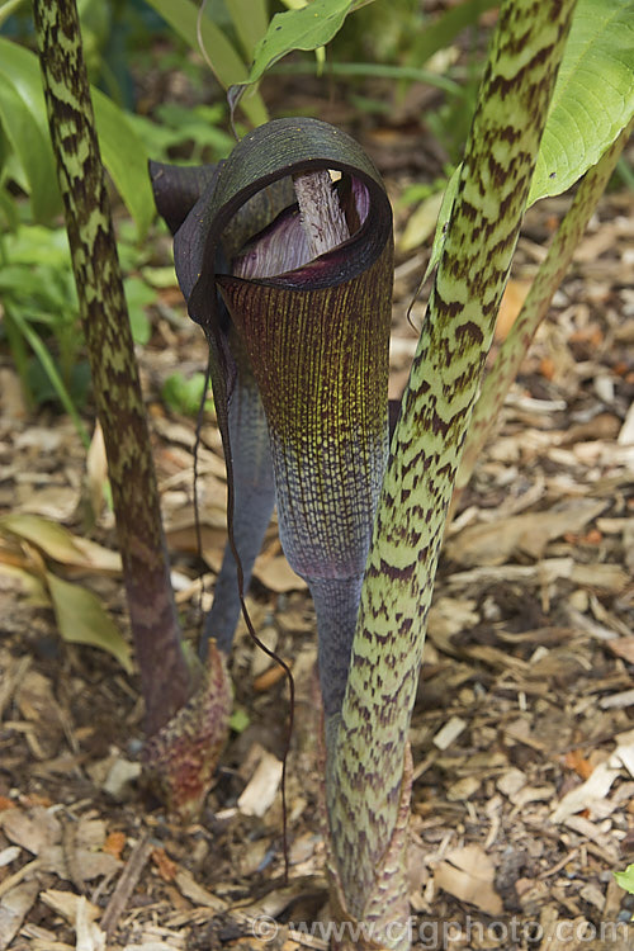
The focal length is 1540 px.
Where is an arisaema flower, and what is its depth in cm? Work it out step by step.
Location: (294, 353)
Edge pixels: (274, 124), (330, 718)
Apparent span = √((330 − 274)² + (718 − 124)²) = 597 px
Physical span ≈ 17.0 cm
Distance from the camera = focal length × physical span ÷ apparent span = 1540 × 17.0 ÷ 597 = 43.9 cm
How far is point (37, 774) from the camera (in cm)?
60.1
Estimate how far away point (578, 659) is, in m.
0.630
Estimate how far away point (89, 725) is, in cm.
62.9
